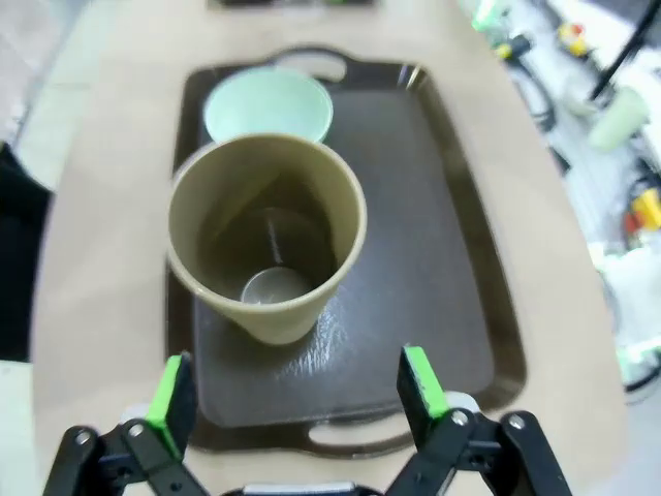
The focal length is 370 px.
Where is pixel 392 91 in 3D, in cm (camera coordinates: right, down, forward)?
(8.4, -19.7, 41.5)

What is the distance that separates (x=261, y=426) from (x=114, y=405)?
0.125m

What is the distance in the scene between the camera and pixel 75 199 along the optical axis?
32.7cm

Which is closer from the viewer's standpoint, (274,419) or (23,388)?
(274,419)

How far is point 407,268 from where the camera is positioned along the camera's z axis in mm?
325

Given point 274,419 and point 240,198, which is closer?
point 240,198

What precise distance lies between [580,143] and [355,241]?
757 millimetres

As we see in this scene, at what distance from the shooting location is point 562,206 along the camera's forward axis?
1.253 feet

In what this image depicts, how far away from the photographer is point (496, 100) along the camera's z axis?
1.446 ft

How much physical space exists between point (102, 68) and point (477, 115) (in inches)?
19.80

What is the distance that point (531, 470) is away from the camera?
0.226 feet

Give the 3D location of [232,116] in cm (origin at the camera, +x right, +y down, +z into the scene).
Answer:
(-8.3, -12.9, 32.4)

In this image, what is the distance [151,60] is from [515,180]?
0.482m

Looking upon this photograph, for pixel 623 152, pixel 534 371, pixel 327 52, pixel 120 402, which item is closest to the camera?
pixel 120 402

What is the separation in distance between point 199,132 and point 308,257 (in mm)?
189

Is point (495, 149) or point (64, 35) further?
point (64, 35)

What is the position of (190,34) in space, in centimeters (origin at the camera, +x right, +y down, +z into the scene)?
(-18.5, -31.0, 43.9)

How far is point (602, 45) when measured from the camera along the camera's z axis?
0.752 m

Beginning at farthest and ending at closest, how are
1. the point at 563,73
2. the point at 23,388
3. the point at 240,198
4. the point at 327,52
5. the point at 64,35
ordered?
1. the point at 64,35
2. the point at 23,388
3. the point at 563,73
4. the point at 327,52
5. the point at 240,198

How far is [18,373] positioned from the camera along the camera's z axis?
0.996 meters

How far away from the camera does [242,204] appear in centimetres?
22.0

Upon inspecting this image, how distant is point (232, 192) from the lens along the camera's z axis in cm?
20.4

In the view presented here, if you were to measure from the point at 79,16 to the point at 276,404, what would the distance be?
9.204 feet
